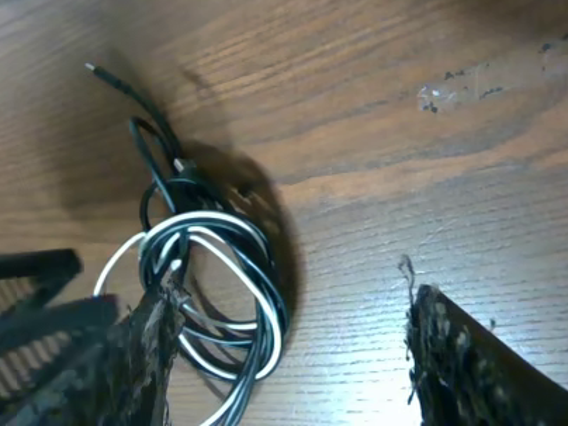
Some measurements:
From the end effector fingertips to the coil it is 20.0 centimetres.
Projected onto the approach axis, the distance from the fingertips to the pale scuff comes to 13.6 centimetres.
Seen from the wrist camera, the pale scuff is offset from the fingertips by 10.4 centimetres right.
